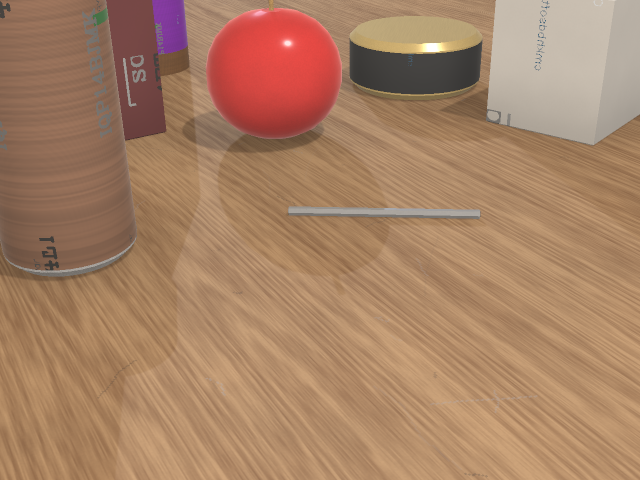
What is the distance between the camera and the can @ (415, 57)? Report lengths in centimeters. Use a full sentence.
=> The can @ (415, 57) appears at a camera distance of 48.7 cm.
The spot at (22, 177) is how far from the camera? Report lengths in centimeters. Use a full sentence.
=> The spot at (22, 177) appears at a camera distance of 29.2 cm.
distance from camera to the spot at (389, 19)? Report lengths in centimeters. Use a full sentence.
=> The spot at (389, 19) has a depth from the camera of 54.7 cm.
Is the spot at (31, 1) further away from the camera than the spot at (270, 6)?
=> No.
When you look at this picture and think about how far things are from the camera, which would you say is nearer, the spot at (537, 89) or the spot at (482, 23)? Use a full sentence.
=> In the depth comparison of the spot at (537, 89) and the spot at (482, 23), the closer one is the spot at (537, 89).
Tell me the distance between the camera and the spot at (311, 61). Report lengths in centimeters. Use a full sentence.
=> The depth of the spot at (311, 61) is 40.9 cm.
